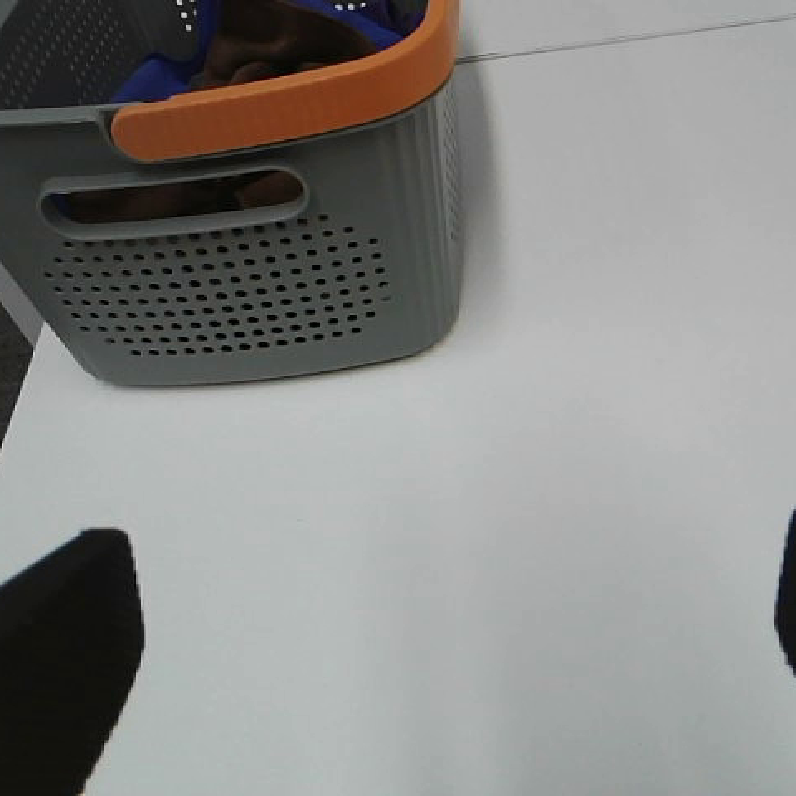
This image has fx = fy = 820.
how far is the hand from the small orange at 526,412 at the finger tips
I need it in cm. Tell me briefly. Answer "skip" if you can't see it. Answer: skip
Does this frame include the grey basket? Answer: Yes
